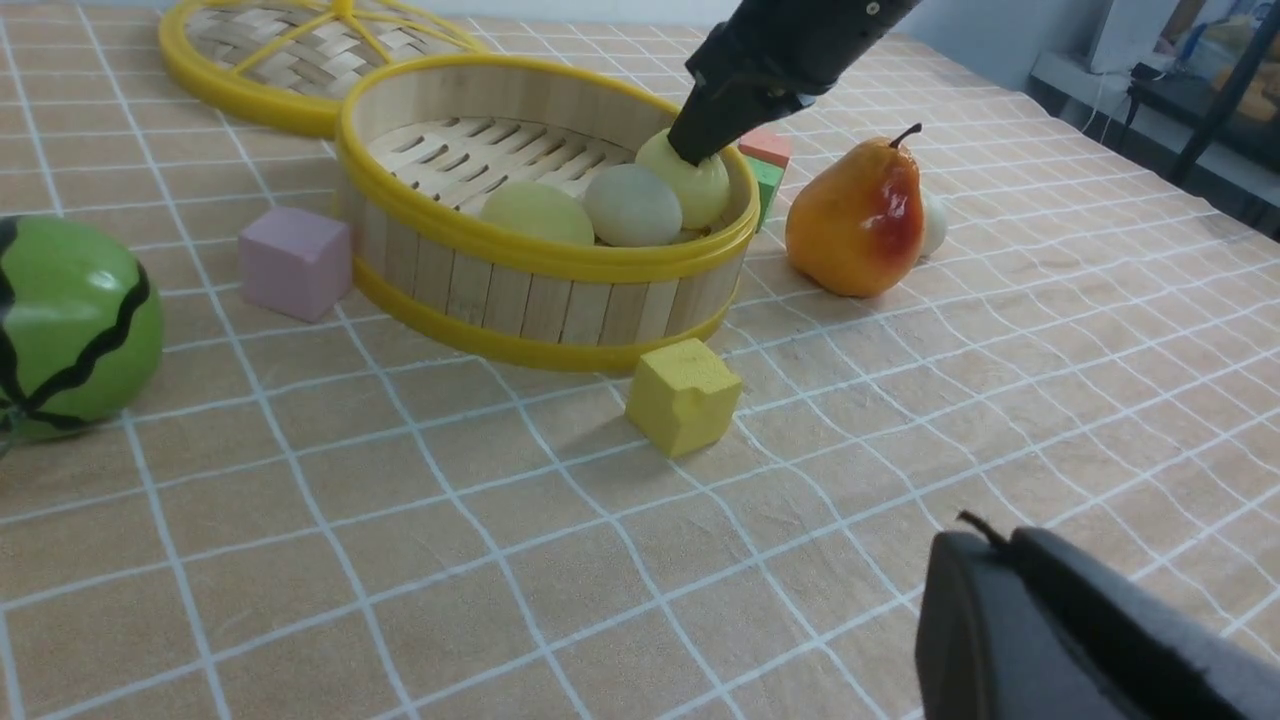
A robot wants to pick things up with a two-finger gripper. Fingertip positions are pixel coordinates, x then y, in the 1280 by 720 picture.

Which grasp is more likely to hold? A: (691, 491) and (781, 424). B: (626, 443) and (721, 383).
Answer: B

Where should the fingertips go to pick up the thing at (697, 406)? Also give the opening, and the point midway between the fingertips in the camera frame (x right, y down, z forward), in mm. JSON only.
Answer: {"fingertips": [[626, 385], [723, 444]], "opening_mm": 53, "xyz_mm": [13, 20, 411]}

